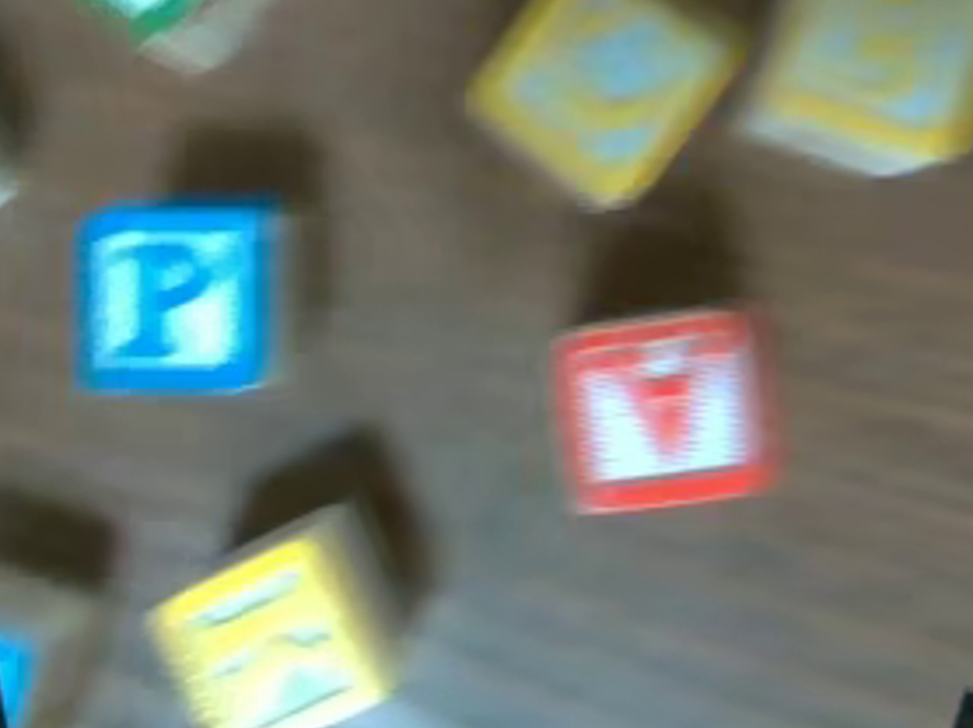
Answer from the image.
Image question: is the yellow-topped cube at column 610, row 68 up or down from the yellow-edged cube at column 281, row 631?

Up

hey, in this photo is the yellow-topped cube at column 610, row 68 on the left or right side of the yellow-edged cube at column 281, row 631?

Right

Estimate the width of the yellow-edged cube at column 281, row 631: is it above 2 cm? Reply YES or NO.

YES

